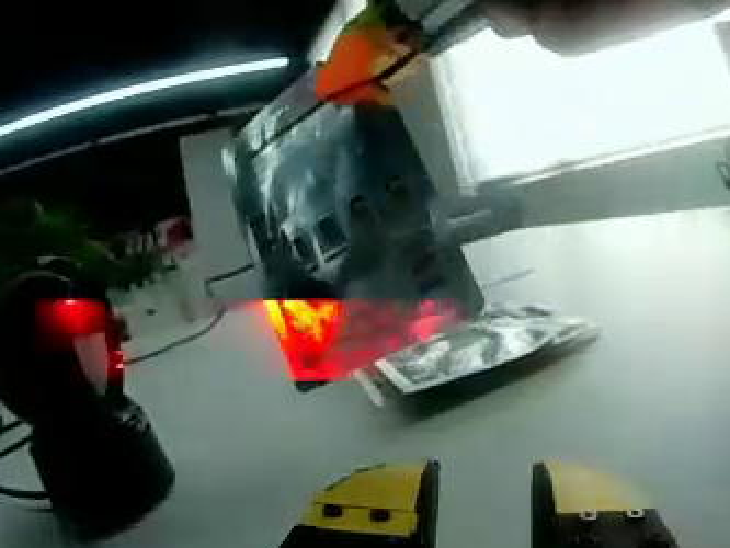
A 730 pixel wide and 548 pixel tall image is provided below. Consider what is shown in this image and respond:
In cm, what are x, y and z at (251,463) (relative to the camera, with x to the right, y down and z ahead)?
(-7.4, 11.3, 26.2)

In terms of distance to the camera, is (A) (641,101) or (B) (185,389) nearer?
(B) (185,389)

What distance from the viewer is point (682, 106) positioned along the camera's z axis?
1.028 m

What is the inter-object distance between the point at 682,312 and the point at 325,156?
0.892 feet

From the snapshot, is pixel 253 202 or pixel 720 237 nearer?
pixel 253 202

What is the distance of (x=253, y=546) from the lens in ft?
0.564

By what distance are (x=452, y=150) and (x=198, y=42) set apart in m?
2.119

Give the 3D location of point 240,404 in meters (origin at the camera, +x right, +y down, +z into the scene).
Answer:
(-0.114, 0.112, 0.390)

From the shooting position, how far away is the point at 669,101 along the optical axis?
1.067 metres

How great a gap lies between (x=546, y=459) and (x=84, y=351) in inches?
9.34

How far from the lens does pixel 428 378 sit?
0.304m

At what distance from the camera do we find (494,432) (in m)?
0.230

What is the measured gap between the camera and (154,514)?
0.712 ft

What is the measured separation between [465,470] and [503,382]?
10.0cm

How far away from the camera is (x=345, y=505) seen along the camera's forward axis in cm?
9.1

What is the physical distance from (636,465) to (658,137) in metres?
1.358

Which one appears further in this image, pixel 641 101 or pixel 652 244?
pixel 641 101

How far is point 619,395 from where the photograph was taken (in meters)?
0.211

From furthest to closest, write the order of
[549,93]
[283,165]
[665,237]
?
[549,93] > [665,237] > [283,165]

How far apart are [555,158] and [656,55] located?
628 mm

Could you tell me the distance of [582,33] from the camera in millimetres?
173

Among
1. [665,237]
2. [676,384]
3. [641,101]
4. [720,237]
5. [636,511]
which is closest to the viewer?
[636,511]

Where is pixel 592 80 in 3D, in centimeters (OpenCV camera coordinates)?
(73.9, -67.4, 133.4)
